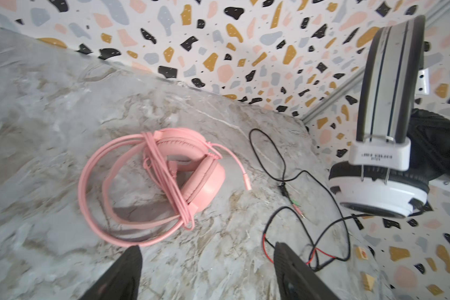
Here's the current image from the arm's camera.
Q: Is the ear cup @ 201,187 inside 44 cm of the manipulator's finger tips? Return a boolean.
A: True
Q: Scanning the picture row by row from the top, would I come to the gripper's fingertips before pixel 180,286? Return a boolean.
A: True
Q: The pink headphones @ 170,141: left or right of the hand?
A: Left
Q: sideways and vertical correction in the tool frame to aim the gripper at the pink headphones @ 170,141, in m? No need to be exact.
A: Left 0.06 m; down 0.03 m
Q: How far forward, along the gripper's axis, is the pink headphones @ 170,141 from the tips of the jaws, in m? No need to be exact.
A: 0.22 m
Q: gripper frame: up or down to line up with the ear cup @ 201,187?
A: Down
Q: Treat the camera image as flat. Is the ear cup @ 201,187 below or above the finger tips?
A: Above
